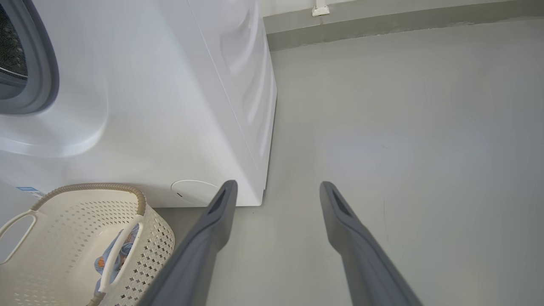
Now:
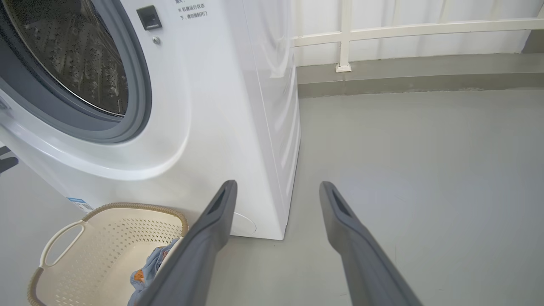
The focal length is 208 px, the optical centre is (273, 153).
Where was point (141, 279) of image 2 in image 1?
[104, 265]
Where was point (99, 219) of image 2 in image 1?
[52, 206]
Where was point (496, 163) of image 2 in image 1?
[489, 100]
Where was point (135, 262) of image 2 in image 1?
[102, 248]
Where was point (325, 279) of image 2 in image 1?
[309, 241]
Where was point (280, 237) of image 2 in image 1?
[257, 203]
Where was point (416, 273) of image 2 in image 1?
[407, 223]
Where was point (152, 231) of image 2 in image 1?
[116, 213]
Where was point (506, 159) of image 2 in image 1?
[500, 94]
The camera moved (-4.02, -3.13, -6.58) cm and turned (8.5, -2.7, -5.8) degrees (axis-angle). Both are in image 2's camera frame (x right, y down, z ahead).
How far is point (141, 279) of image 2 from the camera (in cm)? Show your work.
Match in image 1: (104, 265)
Lens distortion: too large to triangulate
Estimated depth ≈ 40.3 cm
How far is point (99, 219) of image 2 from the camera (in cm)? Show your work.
Match in image 1: (52, 206)
Lens distortion: too large to triangulate
Estimated depth ≈ 47.9 cm
